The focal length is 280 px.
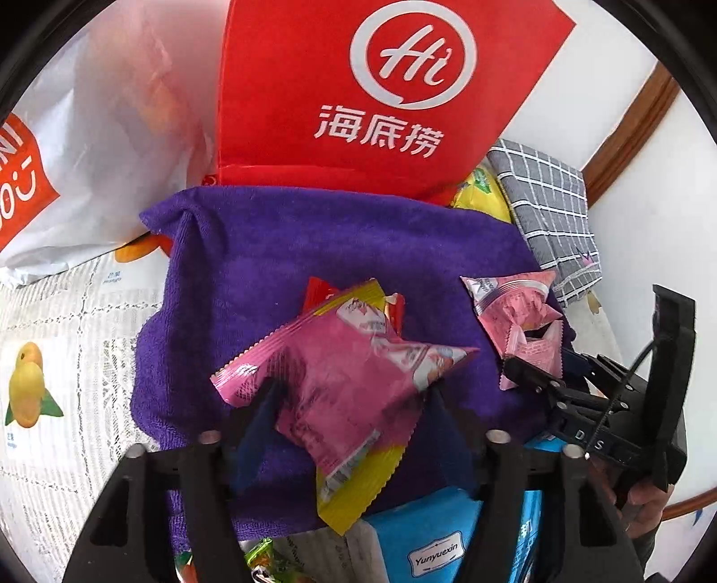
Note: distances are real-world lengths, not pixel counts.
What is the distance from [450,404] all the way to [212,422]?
115mm

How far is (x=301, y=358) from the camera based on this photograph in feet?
0.363

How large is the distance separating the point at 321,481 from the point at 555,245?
1.258 ft

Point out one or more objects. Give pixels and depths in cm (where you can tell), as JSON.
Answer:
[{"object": "small red packet", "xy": [313, 292], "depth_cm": 17.7}, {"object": "blue box", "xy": [426, 538], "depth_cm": 8.4}, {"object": "purple towel", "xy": [269, 251], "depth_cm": 19.1}, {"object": "white plastic bag", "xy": [103, 134]}, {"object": "red bag", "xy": [335, 89], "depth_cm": 12.7}]

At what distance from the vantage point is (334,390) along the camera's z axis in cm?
10.1

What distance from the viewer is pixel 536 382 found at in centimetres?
15.8

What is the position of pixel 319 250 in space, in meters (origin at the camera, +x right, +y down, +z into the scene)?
(-0.026, -0.047, 0.206)

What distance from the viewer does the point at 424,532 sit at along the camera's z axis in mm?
86

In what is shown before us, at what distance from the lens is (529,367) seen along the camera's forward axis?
16.9 cm

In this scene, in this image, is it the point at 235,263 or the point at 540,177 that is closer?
the point at 235,263

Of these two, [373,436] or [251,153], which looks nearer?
[373,436]

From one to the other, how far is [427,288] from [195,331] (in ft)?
0.578

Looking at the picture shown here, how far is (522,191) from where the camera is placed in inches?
10.56

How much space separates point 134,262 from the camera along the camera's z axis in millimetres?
155

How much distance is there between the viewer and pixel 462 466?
0.229 ft

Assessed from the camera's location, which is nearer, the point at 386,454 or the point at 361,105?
the point at 386,454

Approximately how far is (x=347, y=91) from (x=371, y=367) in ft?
0.522

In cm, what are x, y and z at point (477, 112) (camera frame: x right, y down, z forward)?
(9.5, -15.2, 15.4)
